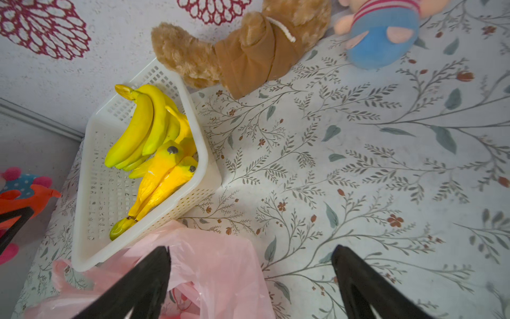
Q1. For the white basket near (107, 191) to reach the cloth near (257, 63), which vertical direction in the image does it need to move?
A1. up

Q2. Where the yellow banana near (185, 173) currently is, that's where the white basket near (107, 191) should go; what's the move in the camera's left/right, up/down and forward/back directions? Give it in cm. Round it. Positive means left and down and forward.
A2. (-21, -5, -12)

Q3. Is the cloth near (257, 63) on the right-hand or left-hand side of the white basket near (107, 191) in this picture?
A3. right

